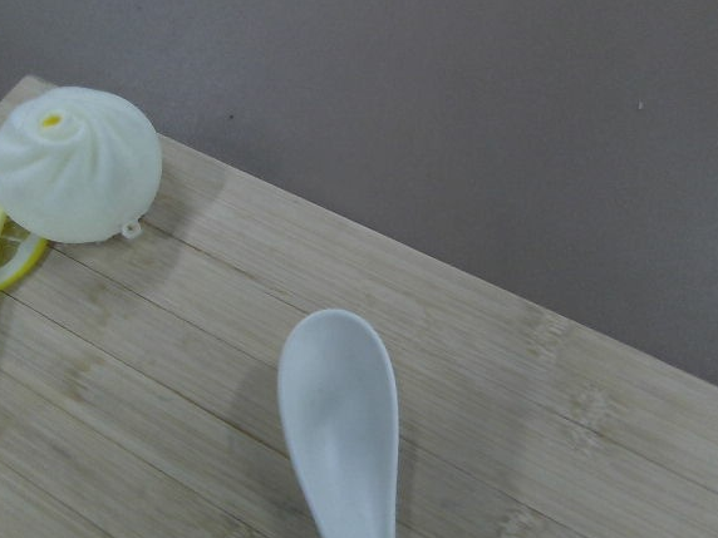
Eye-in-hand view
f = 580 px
Which is farther away in this picture, the point at <581, 511> or the point at <91, 270>? point at <91, 270>
distance from camera to the point at <623, 330>? [centimeters] Just the number. 21.5
Please verify whether the lens is less than 11 cm from the point at <114, 253>. (Y/N) N
I'd like the distance from the camera to the point at <460, 153>. [centimeters] Just the number. 25.2
What depth does the camera see the point at <618, 251> at? [centimeters] Just the number. 22.9
the depth at the point at <380, 358>? [centimeters] Just the number. 18.4
Length of the straight line joining the point at <114, 253> and the point at <380, 358>? [centimeters] Just the number. 11.0
distance the point at <91, 270> and the point at <618, 251>
[centimeters] Just the number. 20.2
